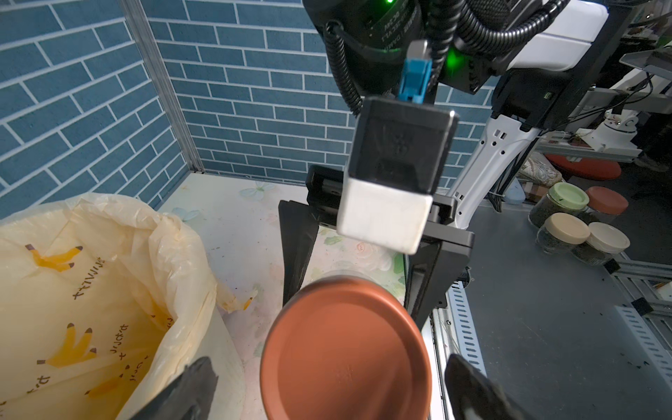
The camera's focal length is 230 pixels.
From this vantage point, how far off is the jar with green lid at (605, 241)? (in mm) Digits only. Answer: 576
